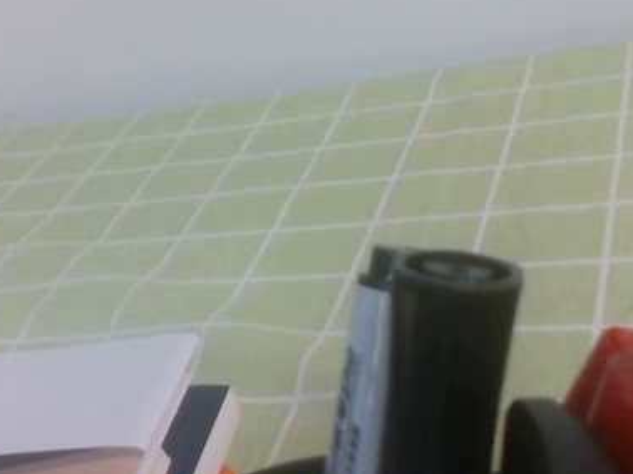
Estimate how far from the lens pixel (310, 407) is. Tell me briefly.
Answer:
Roughly 345 mm from the viewpoint.
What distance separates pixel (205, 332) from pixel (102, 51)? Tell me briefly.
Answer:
Just about 290 mm.
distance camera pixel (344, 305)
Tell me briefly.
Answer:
About 392 mm.
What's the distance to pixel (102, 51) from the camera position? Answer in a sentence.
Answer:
The depth is 627 mm.
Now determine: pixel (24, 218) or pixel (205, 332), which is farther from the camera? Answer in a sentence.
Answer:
The farther one is pixel (24, 218).
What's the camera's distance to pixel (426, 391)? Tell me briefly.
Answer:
Estimated at 106 mm.
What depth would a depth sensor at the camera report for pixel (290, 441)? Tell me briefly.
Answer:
Close to 333 mm.
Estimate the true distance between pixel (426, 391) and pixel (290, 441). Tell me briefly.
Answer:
Approximately 233 mm.
